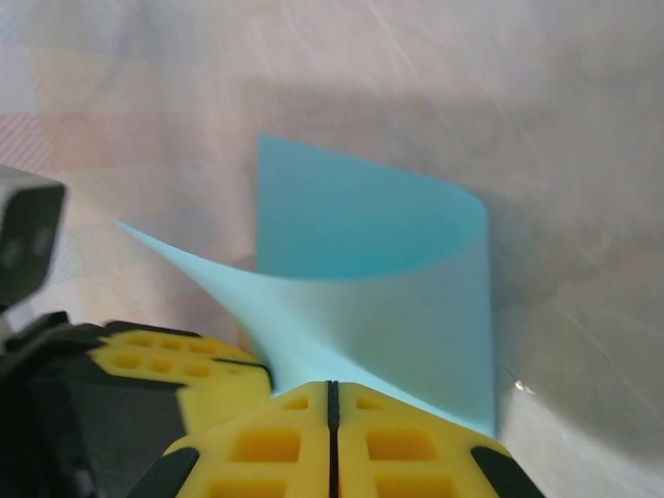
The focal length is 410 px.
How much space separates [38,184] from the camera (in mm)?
129

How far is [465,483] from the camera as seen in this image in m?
0.05

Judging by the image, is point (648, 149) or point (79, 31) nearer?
point (648, 149)

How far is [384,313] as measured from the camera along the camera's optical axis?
0.359ft

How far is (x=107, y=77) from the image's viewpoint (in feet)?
0.69

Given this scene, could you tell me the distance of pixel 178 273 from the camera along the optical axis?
206 millimetres

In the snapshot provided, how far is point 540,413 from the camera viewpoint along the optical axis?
0.298 ft

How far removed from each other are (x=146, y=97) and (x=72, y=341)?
111 millimetres

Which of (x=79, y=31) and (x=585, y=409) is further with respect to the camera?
(x=79, y=31)

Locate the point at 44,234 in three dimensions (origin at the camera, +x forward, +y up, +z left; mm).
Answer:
(138, 5, 97)

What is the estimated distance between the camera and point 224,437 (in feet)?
0.22

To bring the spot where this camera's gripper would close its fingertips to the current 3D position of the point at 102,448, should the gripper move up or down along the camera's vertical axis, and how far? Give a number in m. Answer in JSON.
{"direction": "down", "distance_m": 0.030}

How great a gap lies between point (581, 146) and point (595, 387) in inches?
1.88

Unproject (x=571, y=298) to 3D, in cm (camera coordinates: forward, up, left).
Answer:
(8.1, -1.0, -4.9)

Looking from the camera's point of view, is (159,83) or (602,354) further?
(159,83)

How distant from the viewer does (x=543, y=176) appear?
3.11 inches

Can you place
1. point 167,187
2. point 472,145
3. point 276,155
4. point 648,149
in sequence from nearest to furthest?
1. point 648,149
2. point 472,145
3. point 276,155
4. point 167,187

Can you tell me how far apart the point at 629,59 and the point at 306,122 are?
0.08m

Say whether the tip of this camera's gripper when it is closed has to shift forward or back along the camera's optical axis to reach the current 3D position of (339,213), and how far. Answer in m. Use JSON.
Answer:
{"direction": "forward", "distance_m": 0.026}

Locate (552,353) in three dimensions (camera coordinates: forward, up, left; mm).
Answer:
(86, -22, -48)

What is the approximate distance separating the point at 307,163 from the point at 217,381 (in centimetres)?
8.2

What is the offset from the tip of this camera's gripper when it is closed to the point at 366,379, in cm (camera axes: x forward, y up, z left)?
(2.9, -0.4, -1.0)

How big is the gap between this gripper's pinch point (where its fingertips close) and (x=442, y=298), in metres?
0.04

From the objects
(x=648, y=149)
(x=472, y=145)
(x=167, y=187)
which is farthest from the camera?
(x=167, y=187)

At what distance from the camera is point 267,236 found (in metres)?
0.15
